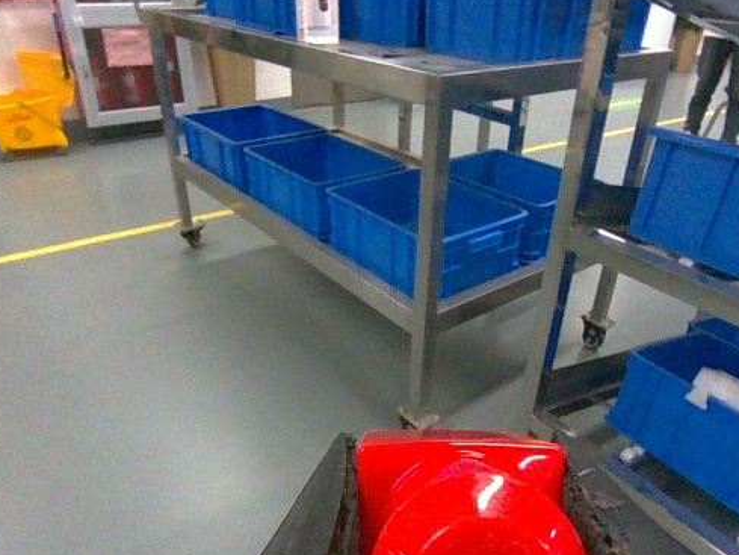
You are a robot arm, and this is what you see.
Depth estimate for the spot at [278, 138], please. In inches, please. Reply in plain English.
It's roughly 80.5 inches from the lens.
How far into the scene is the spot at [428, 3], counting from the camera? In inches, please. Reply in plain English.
It's 58.2 inches away.
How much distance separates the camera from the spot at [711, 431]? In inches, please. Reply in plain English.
Roughly 40.7 inches from the viewpoint.
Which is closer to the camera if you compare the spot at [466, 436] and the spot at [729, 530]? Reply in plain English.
The spot at [466, 436] is nearer.
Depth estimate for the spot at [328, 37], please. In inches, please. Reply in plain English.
Depth: 62.7 inches.
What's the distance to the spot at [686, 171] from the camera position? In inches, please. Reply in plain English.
Somewhere near 36.6 inches.
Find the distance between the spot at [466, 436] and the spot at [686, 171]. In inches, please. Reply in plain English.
Roughly 38.7 inches in a straight line.
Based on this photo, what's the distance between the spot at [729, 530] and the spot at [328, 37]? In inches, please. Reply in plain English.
Around 56.2 inches.
